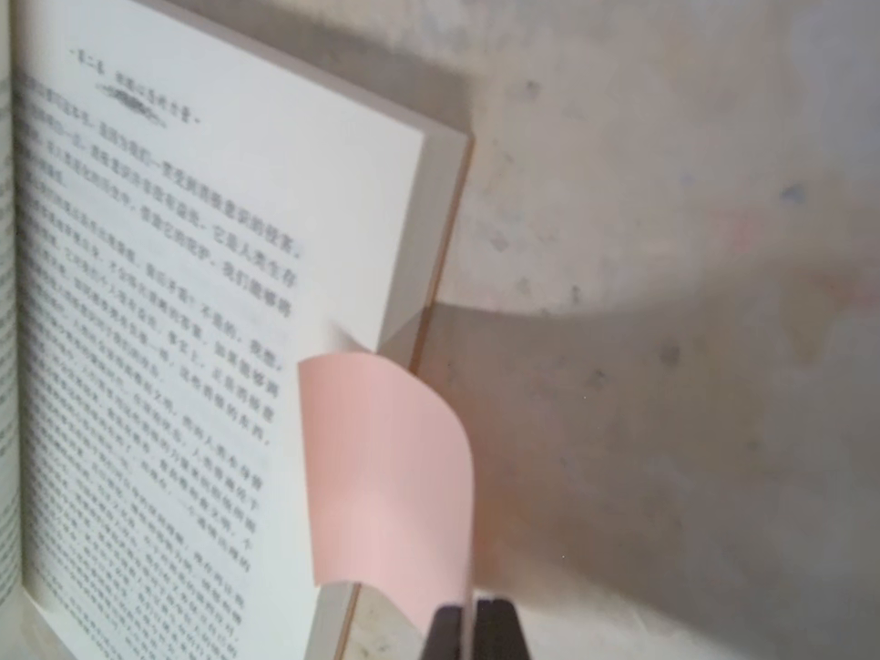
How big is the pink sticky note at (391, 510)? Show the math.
Physical size ~ 4.8 cm
Edge pixels: (380, 357), (399, 609)
Apparent size = sqrt((399 - 380)**2 + (609 - 357)**2) = 253 px
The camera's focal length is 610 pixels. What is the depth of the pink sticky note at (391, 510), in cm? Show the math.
Distance = focal length * physical size / apparent size = 610 * 4.8 / 253 = 11.6 cm
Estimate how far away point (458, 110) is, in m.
0.10
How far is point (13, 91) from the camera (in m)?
0.15
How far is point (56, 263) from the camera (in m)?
0.16
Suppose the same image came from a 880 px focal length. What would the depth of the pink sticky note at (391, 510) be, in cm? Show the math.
Distance = focal length * physical size / apparent size = 880 * 4.8 / 253 = 16.7 cm
